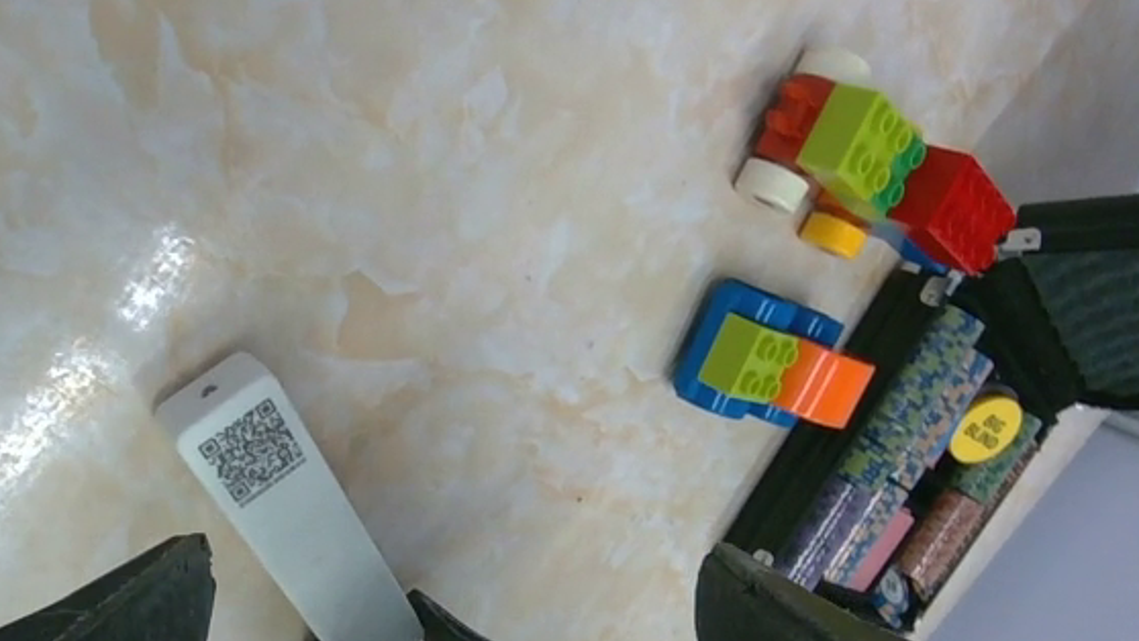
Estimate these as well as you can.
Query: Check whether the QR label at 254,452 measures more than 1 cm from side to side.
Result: Yep.
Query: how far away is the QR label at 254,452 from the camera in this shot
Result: Roughly 26.5 cm.
